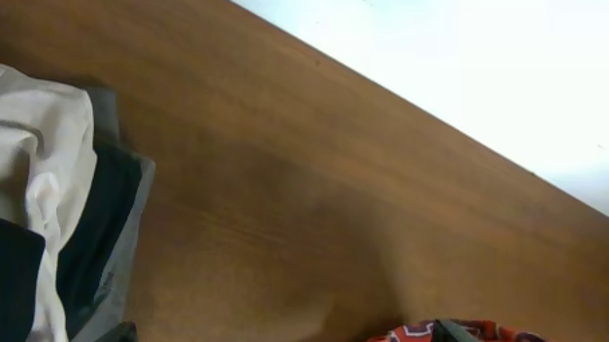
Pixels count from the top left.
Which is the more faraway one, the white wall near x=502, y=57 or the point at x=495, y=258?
point at x=495, y=258
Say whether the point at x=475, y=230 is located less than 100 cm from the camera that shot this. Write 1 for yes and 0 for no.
1
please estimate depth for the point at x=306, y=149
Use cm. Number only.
48
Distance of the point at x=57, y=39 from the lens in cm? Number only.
36
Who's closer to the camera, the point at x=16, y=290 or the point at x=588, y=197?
point at x=16, y=290
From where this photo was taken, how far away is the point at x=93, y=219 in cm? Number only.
28
